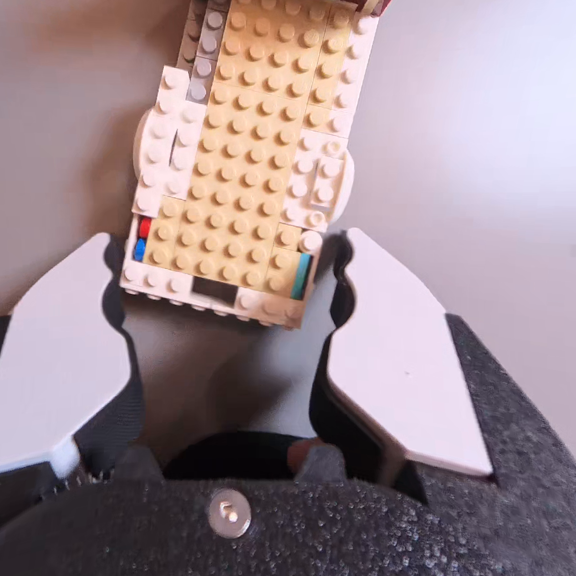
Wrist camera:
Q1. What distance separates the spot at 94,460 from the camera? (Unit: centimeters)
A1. roughly 6.5 centimeters

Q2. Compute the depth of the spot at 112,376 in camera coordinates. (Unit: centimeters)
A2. roughly 7.0 centimeters

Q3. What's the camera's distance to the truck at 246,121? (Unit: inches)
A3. roughly 4.6 inches

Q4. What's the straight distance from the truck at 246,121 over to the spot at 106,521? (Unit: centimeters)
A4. roughly 11.0 centimeters

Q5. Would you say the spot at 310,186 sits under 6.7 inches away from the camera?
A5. yes

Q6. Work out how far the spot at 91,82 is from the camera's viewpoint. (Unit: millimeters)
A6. roughly 123 millimeters

